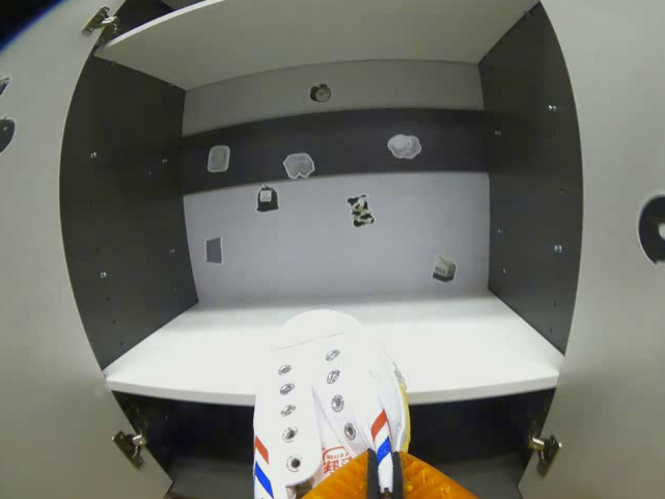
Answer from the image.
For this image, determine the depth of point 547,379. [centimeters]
23.0cm
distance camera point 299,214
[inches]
20.6in
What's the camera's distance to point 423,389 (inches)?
9.6in
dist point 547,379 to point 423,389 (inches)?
4.7in
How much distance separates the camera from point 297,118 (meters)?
0.502m
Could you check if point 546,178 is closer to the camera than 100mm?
no
